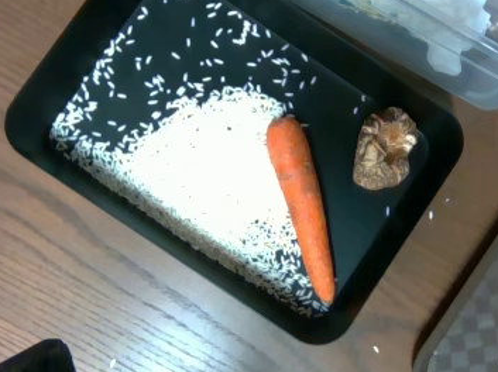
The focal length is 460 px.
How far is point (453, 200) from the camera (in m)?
0.35
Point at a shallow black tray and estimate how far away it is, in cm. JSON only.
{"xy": [368, 236], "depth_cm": 34.5}
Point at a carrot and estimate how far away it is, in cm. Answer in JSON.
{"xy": [287, 144], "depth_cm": 32.5}
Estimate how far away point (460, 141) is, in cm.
31.7
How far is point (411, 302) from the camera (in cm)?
34.9
